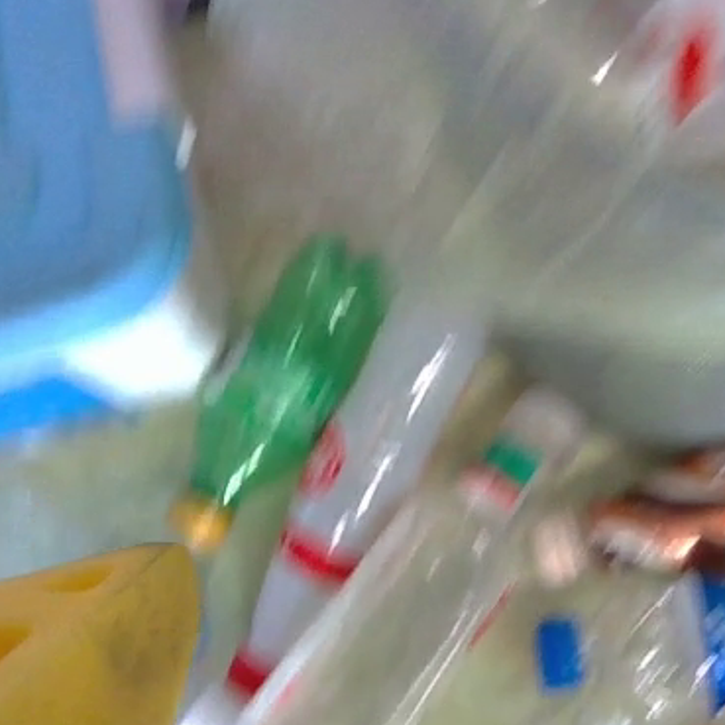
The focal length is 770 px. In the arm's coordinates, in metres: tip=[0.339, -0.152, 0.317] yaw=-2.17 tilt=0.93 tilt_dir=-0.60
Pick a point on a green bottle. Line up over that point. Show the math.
Green bottle: pixel (283, 376)
Going straight down, the gripper lands at: (492, 611)
Offset right in the picture ≈ -0.099 m
Offset up in the picture ≈ 0.101 m
Picture right, in the arm's axes = (cos(yaw), sin(yaw)) = (cos(-2.17), sin(-2.17)) = (-0.564, -0.826)
Picture up, in the arm's axes = (-sin(yaw), cos(yaw)) = (0.826, -0.564)
Move = offset right · picture right + offset up · picture up = -0.099 · (-0.564, -0.826) + 0.101 · (0.826, -0.564) = (0.139, 0.025) m
Goal = tip + move = (0.339, -0.152) + (0.139, 0.025) = (0.478, -0.127) m
Length of the move = √(0.139² + 0.025²) = 0.141 m
Already lined up (within 0.02 m)? 0.141 ≥ 0.02, so no
